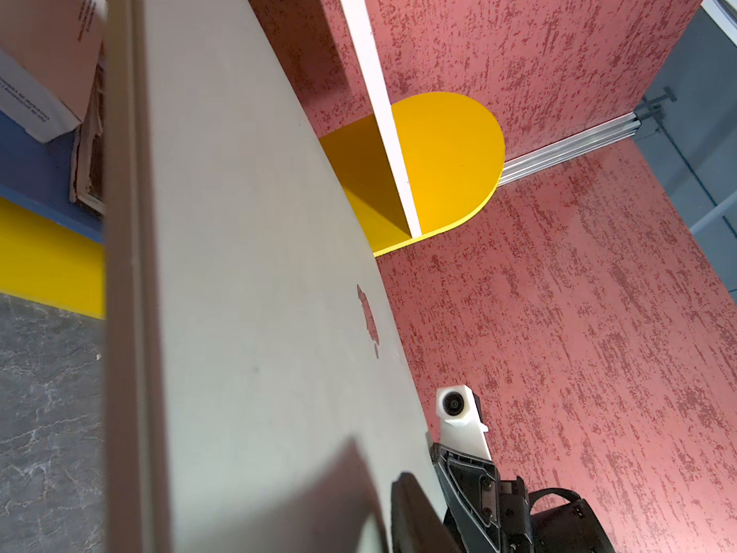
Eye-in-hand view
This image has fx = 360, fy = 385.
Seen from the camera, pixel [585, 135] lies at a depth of 34.2 in.
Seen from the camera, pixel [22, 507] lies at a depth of 11.6 in.
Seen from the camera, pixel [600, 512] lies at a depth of 27.1 in.
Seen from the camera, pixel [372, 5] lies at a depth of 18.6 in.
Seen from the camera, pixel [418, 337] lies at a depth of 33.6 in.
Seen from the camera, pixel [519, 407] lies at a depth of 30.2 in.
